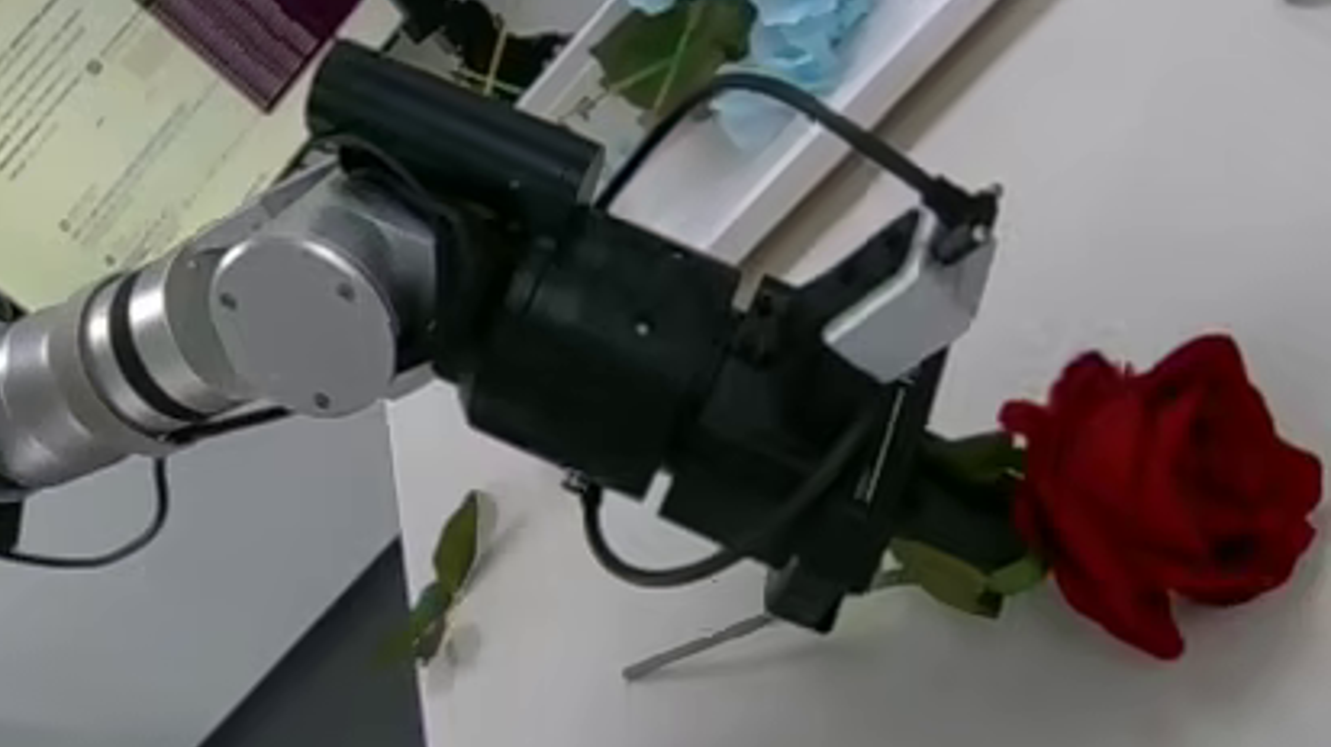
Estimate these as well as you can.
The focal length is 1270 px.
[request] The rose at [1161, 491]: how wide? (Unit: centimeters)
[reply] Probably around 8 centimeters.
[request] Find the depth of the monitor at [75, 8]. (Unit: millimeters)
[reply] Roughly 1981 millimeters from the viewpoint.
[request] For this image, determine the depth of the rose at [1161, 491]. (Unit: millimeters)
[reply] Its depth is about 357 millimeters.
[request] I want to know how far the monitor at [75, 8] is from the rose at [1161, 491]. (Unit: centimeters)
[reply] Close to 198 centimeters.
